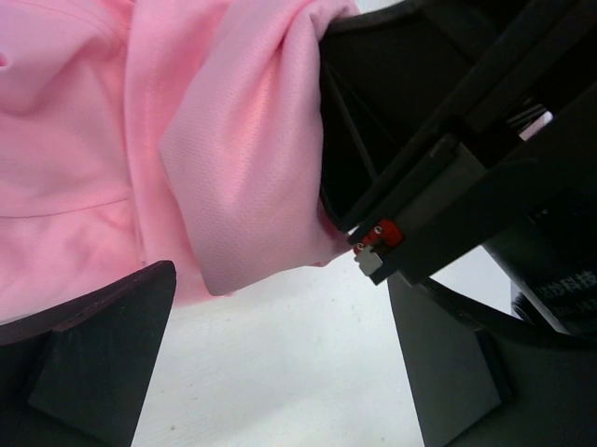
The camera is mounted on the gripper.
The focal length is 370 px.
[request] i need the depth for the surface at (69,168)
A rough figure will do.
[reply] 7 in.
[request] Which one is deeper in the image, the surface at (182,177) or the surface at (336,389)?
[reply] The surface at (336,389).
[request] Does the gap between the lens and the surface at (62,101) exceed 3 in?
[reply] Yes.
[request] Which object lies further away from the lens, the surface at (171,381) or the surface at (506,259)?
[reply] The surface at (171,381).
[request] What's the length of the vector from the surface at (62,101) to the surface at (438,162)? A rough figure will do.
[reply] 7 in.
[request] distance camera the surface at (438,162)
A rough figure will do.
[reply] 3 in.
